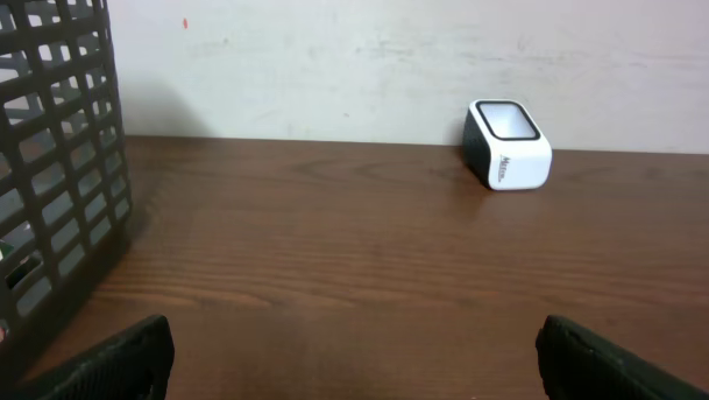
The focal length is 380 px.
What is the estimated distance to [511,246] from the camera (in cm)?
39.9

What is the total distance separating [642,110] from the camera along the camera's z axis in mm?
617

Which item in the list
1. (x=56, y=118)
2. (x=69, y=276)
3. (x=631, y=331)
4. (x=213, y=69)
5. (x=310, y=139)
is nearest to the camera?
(x=56, y=118)

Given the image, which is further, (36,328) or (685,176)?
(685,176)

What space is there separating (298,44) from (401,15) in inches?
5.86

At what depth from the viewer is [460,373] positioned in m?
0.271

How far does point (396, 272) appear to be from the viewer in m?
0.357

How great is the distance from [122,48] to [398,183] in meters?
0.433

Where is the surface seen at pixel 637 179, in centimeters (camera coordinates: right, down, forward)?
(41.6, -3.1, 55.4)

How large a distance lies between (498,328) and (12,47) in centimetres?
37.0

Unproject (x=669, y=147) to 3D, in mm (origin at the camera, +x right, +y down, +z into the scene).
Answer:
(550, -91, 657)

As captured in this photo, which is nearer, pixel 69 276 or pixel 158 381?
pixel 158 381

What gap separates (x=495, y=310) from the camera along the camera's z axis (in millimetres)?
323

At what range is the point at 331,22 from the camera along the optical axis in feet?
1.721

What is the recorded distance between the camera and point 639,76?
0.586m

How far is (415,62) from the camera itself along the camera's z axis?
558 millimetres

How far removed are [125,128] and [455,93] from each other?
0.521 meters

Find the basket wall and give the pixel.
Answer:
[47, 168]
